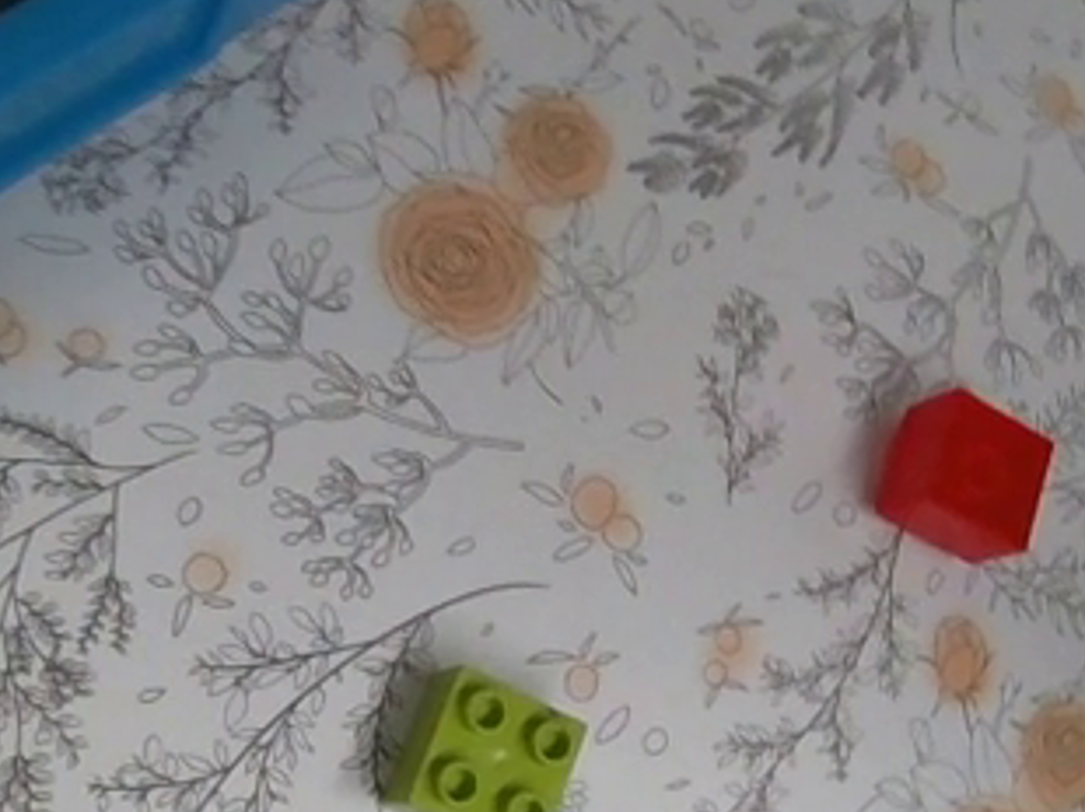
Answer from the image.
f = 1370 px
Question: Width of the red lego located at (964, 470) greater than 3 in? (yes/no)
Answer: No

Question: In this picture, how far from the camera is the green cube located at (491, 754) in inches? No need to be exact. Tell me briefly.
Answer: Measured from the camera, the green cube located at (491, 754) is 11 in away.

